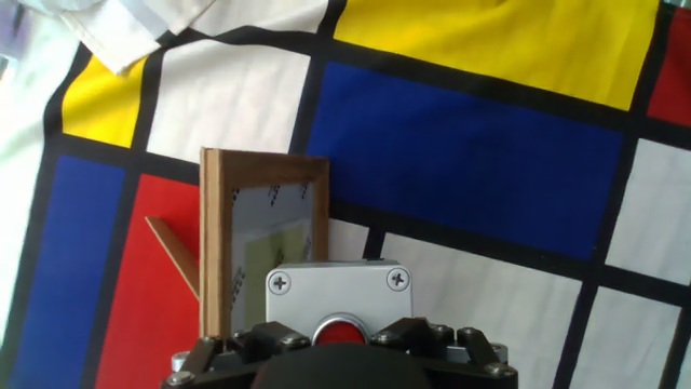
From the look of it, point [141, 204] is 601mm from the camera.
Straight-line distance, point [623, 223] to point [659, 333]: 144mm.
Along the camera's viewing axis, point [623, 223] is 594mm out.
In the real scene, point [141, 204] and point [118, 200] are separated by 29mm, point to point.
Point [546, 232] sits 597mm from the camera.
